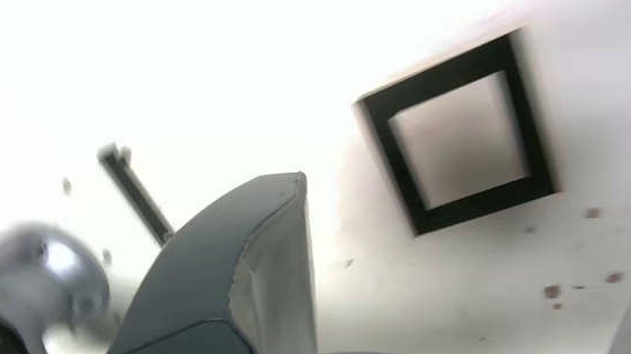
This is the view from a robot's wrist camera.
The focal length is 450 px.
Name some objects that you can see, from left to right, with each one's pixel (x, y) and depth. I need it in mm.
1. black stick: [111, 159], 328 mm
2. black and white cube: [458, 138], 277 mm

